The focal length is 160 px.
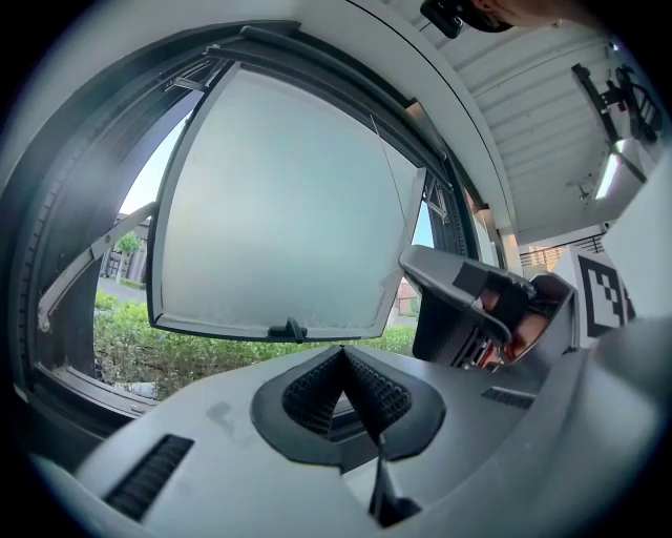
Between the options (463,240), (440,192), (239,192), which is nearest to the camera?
(239,192)

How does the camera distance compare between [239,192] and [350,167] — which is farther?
[350,167]

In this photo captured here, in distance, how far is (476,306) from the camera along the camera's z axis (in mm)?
82

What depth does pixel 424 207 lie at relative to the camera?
1.909 feet

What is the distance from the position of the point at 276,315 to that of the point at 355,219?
397mm

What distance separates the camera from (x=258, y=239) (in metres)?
0.392

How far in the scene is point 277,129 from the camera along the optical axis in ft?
1.121

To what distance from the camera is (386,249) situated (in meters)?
0.601

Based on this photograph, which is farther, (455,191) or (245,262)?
(455,191)

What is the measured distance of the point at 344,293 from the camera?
0.550m

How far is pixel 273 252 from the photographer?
1.371 feet

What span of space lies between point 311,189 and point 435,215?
1.520 feet

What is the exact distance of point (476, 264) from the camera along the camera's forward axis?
0.293 feet

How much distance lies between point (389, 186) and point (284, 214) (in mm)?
404

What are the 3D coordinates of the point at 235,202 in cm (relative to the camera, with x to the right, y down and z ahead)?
(-26.0, -16.8, 34.4)

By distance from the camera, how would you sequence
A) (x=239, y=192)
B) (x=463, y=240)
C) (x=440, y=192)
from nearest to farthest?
(x=239, y=192)
(x=463, y=240)
(x=440, y=192)

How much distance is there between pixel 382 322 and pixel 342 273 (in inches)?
11.14

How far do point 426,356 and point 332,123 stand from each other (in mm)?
619

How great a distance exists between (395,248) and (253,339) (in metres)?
0.597

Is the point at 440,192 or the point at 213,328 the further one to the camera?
the point at 440,192

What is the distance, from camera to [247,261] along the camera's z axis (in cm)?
38.8

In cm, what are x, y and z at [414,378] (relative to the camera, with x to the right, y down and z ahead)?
(3.6, 5.2, 6.2)

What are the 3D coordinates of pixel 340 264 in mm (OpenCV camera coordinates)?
(8, -14, 523)
